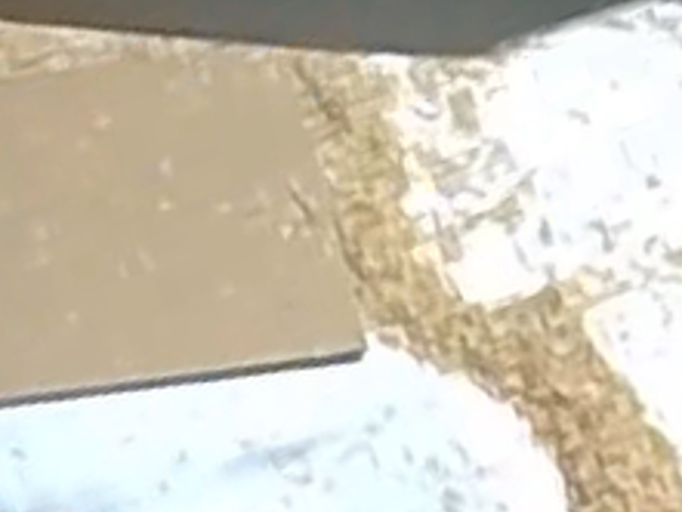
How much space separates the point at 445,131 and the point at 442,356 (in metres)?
0.134

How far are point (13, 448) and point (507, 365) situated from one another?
217 millimetres

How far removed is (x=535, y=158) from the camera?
37.36 inches

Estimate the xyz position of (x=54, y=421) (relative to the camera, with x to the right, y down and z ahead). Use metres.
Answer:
(-0.122, 0.070, 0.842)

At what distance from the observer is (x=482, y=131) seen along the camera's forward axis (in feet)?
3.154

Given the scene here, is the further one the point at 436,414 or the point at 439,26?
the point at 436,414

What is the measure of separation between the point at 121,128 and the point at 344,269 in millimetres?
128

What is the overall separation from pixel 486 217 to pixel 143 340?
0.174m

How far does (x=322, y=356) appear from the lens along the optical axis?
2.859 ft

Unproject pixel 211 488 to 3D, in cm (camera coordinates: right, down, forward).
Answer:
(-5.4, 9.7, 82.9)

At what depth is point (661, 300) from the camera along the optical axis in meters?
0.909

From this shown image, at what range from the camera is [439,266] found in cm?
90.8

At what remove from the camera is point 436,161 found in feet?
3.107

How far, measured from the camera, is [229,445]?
2.756 feet

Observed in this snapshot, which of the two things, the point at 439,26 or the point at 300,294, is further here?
the point at 300,294

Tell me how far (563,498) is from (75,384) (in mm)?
213

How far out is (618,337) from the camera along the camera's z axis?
2.950 ft

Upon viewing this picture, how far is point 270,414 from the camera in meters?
0.852

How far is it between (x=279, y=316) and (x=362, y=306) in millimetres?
38

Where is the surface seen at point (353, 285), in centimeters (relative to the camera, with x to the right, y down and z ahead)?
(0.6, 1.3, 89.0)

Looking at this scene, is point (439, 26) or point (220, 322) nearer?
point (439, 26)
